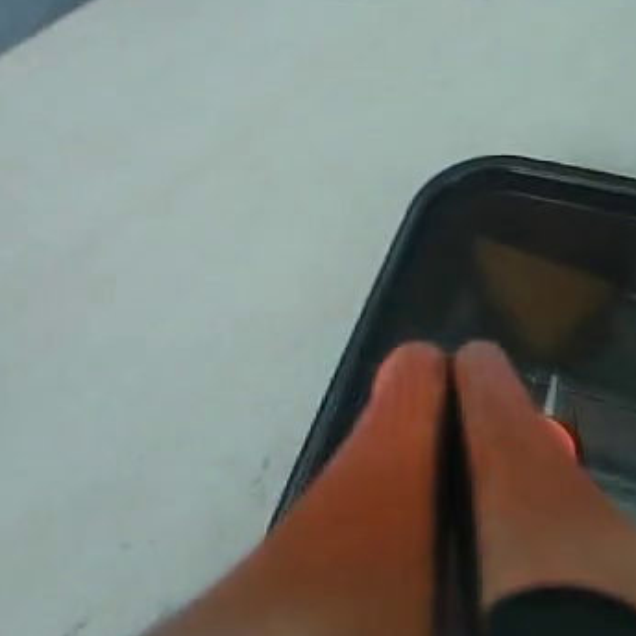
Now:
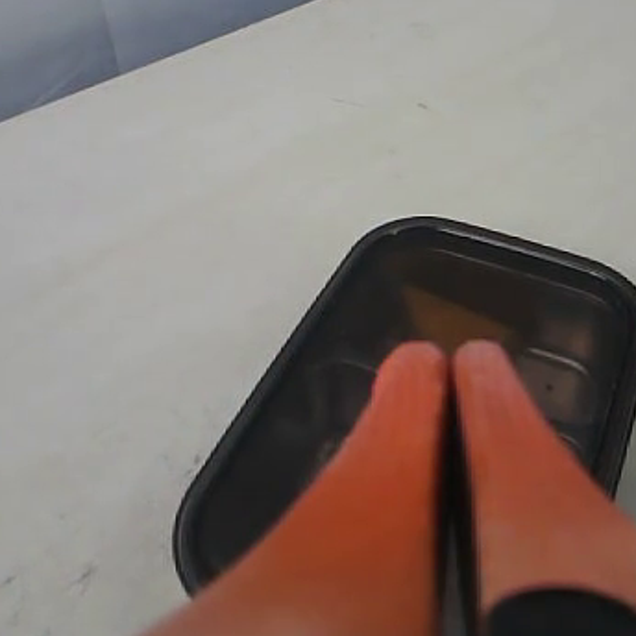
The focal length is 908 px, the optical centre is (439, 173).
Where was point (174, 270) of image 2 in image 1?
[205, 232]
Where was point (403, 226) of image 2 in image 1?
[465, 171]
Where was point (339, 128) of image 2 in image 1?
[366, 32]
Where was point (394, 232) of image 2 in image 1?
[456, 179]
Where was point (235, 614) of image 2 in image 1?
on the gripper
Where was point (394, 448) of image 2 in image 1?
on the gripper
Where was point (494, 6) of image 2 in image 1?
out of view
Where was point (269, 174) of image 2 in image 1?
[294, 100]
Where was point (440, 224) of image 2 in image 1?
[507, 163]
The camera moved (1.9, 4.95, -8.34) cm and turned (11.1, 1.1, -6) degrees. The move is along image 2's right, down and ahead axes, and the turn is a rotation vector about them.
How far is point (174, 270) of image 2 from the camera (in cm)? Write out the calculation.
Same point in image 1: (205, 232)
Lens distortion: small
Without the rotation = (205, 232) rotated by (-11.1, -1.1, 6) degrees = (165, 387)
Shift in y = 387 - 270 = 117 px
Pixels from centre = 387 - 173 = 214 px
Depth = (focal length × move down - pixels from centre × move ahead) / shift = (908 × 4.95 - 214 × (-8.34)) / 117 = (4494.6 - (-1784.76)) / 117 = 6279.36 / 117 = 53.7 cm
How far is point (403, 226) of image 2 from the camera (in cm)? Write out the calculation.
Same point in image 1: (465, 171)
Lens distortion: small
Without the rotation = (465, 171) rotated by (-11.1, -1.1, 6) degrees = (439, 351)
Shift in y = 351 - 226 = 125 px
Pixels from centre = 351 - 173 = 178 px
Depth = (focal length × move down - pixels from centre × move ahead) / shift = (908 × 4.95 - 178 × (-8.34)) / 125 = (4494.6 - (-1484.52)) / 125 = 5979.12 / 125 = 47.8 cm
